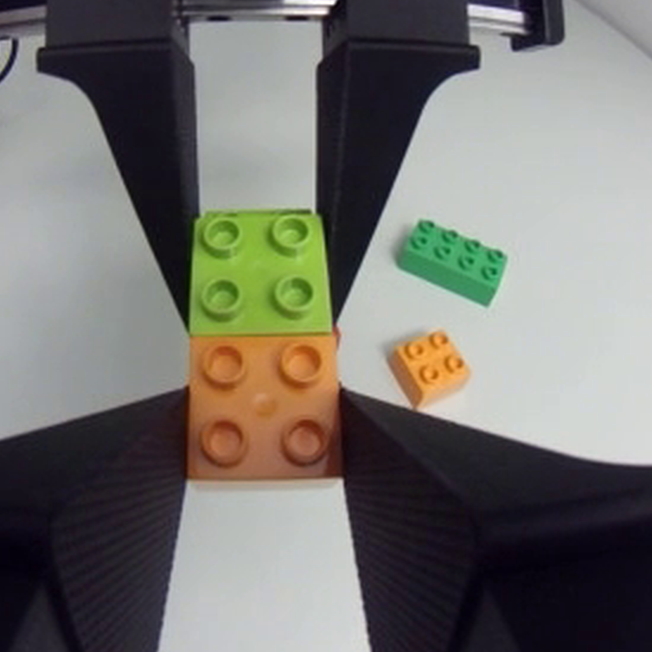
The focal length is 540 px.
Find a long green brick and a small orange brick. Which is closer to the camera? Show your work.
Long green brick: pixel (451, 259), depth ≈ 31.8 cm
Small orange brick: pixel (430, 363), depth ≈ 26.9 cm
Depths: 26.9 < 31.8
Closer: small orange brick
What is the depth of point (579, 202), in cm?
39.1
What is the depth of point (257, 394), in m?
0.11
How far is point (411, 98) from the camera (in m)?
0.11
